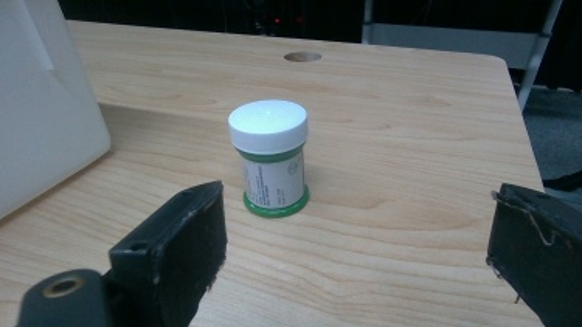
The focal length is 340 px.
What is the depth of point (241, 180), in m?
0.219
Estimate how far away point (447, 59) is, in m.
0.428
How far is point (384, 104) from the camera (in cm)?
31.4
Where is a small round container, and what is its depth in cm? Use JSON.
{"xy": [267, 126], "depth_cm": 16.3}
